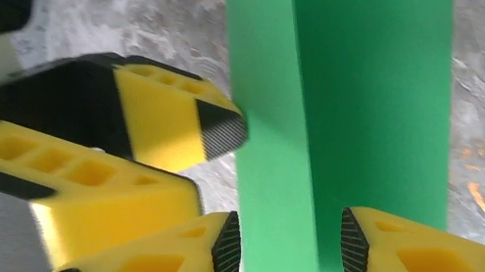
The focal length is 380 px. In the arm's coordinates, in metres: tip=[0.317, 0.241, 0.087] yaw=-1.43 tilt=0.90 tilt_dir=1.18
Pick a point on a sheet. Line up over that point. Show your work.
Sheet: pixel (363, 43)
Going straight down, the gripper lands at: (433, 170)
Offset right in the picture ≈ -0.028 m
Offset up in the picture ≈ 0.049 m
Picture right, in the arm's axes = (cos(yaw), sin(yaw)) = (cos(-1.43), sin(-1.43)) = (0.140, -0.990)
Picture up, in the arm's axes = (-sin(yaw), cos(yaw)) = (0.990, 0.140)
Move = offset right × picture right + offset up × picture up = -0.028 × (0.140, -0.990) + 0.049 × (0.990, 0.140) = (0.045, 0.035) m
Target = tip + move = (0.317, 0.241) + (0.045, 0.035) = (0.362, 0.276) m
Length of the move = √(0.045² + 0.035²) = 0.057 m
Already lined up (within 0.02 m)? 0.057 ≥ 0.02, so no
